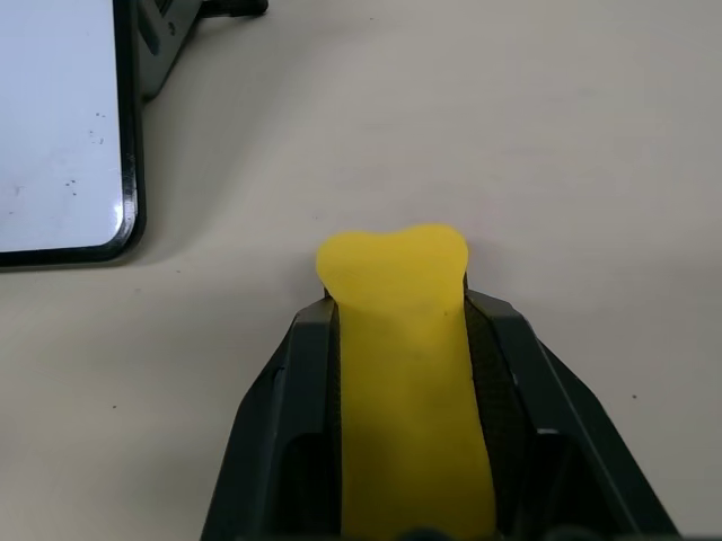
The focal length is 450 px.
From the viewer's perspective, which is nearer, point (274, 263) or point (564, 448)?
point (564, 448)

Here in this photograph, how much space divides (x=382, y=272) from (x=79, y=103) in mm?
85

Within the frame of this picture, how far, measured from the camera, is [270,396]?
0.07 metres

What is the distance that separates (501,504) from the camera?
0.07 meters

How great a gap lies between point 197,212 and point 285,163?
0.090 ft

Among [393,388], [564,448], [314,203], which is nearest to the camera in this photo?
[564,448]

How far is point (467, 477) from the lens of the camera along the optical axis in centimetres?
7.7

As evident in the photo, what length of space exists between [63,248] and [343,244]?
0.221 ft

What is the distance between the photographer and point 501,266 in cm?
11.1

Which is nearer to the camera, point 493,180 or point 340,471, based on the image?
point 340,471

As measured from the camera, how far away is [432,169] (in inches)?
4.87

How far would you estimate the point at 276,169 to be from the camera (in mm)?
124

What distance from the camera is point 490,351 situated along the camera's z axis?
2.98 inches

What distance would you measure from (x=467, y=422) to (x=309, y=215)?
64 millimetres

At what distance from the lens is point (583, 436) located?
0.199ft

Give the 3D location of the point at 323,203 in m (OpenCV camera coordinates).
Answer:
(-0.009, -0.018, 0.118)

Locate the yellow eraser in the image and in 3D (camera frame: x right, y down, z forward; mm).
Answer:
[399,339], at (9, 14, 91)

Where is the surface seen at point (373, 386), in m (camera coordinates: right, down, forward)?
(0.004, 0.023, 0.087)
